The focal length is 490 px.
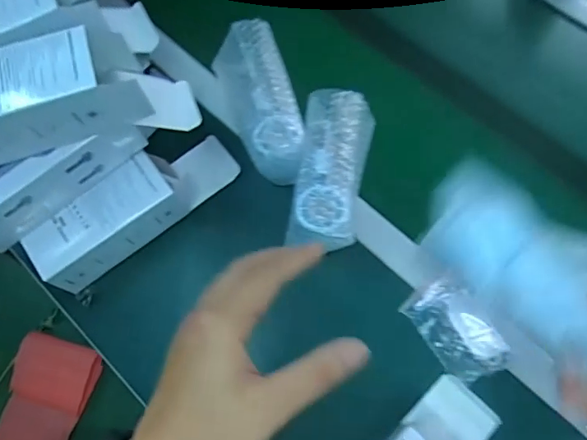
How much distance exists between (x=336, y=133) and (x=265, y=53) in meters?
0.136

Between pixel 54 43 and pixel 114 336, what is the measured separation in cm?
34.4

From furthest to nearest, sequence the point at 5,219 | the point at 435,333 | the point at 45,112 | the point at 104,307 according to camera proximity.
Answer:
1. the point at 104,307
2. the point at 435,333
3. the point at 5,219
4. the point at 45,112

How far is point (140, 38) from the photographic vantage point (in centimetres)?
54.7

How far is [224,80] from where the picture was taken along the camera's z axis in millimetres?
626

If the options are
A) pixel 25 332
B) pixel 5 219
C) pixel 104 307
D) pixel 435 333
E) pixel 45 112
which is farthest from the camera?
pixel 25 332

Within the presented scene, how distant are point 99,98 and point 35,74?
0.056 metres

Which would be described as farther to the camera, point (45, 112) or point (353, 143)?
point (353, 143)

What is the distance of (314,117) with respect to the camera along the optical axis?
1.921ft

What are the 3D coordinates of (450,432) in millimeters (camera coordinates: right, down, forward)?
(162, 220, 508)

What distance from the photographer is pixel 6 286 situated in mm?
1300

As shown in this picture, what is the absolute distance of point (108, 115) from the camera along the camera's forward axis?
1.511 ft

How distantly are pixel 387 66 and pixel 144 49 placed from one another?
0.308m

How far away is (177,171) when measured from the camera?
1.956 feet

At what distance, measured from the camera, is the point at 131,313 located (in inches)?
23.82

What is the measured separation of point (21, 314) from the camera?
50.64 inches

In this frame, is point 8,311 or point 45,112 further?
point 8,311

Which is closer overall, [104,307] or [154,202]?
[154,202]

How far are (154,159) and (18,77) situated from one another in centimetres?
16.4

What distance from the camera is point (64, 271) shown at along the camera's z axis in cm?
52.5

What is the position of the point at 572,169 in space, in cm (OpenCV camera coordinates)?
(32.3, -5.9, 56.8)

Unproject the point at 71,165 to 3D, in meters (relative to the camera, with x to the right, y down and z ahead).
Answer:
(-0.222, -0.055, 0.492)

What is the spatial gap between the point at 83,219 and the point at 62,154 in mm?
85
